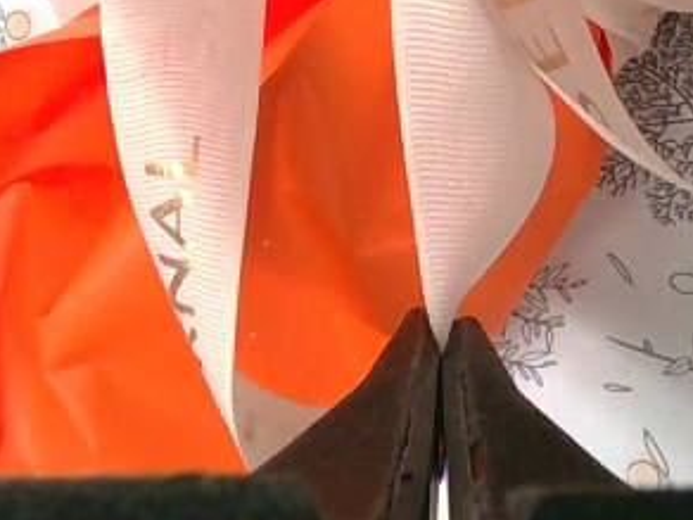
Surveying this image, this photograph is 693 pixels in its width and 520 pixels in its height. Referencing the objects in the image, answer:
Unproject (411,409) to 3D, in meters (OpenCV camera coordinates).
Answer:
(0.007, 0.016, 0.102)

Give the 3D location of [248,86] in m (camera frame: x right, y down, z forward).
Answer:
(-0.014, -0.026, 0.141)

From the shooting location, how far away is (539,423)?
97 mm

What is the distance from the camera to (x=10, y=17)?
0.883 ft

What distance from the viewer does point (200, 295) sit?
14.0 cm

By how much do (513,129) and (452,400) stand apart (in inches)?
1.55

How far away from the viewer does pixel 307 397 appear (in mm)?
169

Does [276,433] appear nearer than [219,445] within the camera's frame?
Yes

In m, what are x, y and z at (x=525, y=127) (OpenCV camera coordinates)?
(0.025, -0.018, 0.127)

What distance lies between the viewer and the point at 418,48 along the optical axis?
11.9 centimetres

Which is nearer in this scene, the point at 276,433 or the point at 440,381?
the point at 440,381

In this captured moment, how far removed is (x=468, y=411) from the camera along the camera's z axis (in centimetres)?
10.1

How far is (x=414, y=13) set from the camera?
0.387 ft

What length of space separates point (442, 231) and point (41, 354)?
10.1 cm

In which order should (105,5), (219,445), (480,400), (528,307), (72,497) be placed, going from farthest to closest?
1. (528,307)
2. (219,445)
3. (105,5)
4. (480,400)
5. (72,497)

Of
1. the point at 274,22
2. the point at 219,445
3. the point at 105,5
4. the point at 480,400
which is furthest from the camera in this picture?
the point at 219,445

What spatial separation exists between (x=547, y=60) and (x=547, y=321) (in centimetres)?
9.1

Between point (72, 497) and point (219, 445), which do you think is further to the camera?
point (219, 445)

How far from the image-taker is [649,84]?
199mm

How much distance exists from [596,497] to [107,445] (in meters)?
0.168

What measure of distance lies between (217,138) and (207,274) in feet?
0.065

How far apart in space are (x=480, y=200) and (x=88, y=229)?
97 millimetres

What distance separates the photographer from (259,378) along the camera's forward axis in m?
0.164
